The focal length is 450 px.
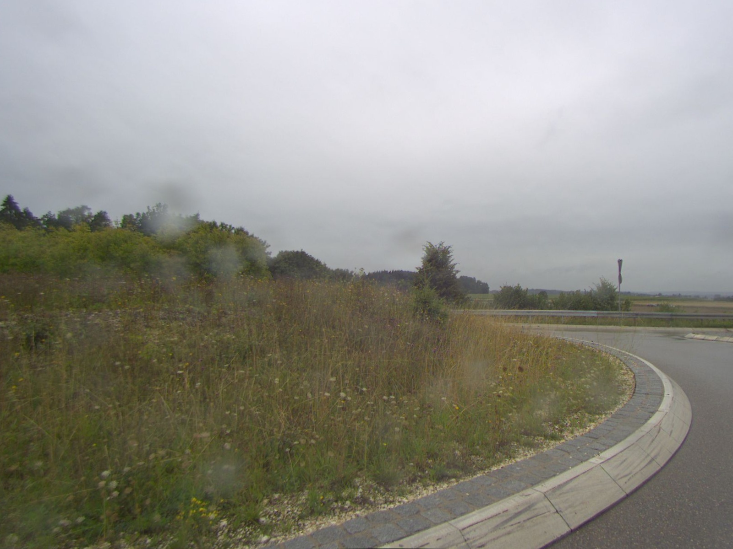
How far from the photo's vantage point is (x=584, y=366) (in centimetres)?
735

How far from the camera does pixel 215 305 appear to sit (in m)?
7.58

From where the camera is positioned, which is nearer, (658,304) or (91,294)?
(91,294)

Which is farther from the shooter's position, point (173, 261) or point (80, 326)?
point (173, 261)

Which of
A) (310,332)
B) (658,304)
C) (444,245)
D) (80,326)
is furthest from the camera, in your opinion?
(444,245)

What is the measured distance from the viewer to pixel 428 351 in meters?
6.54

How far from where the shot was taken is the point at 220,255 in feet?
39.0

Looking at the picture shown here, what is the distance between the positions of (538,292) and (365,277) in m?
25.3

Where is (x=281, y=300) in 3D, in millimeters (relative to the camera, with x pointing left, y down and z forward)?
(1446, 432, 7837)

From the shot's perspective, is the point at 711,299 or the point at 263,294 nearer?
the point at 263,294

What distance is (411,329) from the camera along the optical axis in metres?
8.05

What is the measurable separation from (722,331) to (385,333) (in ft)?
52.8

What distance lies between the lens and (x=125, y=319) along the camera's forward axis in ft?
20.0

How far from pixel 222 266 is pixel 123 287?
434 centimetres

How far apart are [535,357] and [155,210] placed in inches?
2079

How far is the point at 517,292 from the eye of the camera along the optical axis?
32.1 m

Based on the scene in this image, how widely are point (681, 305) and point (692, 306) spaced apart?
323 centimetres

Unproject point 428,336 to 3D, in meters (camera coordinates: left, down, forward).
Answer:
(-1.10, 1.05, 7.96)

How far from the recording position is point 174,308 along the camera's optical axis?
709 cm

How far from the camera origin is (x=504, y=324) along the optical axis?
12.2 meters

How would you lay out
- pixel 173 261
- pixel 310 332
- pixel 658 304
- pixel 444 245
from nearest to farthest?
pixel 310 332
pixel 173 261
pixel 658 304
pixel 444 245

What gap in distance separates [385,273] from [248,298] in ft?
18.3

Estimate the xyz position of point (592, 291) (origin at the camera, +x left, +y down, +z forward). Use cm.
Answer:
(-1565, 112, 3025)
